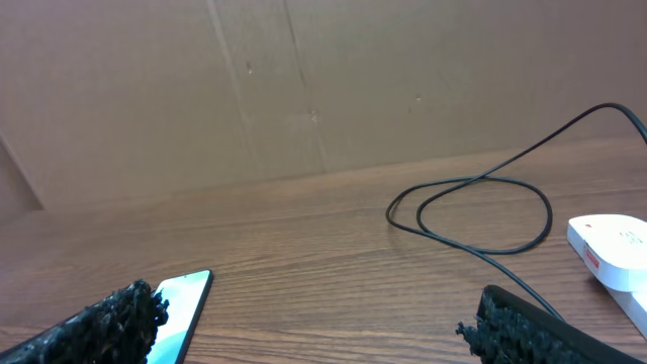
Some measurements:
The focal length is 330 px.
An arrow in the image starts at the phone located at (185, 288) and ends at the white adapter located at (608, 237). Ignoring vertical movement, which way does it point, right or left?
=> right
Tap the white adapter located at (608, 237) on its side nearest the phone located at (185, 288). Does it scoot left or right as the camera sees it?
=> right
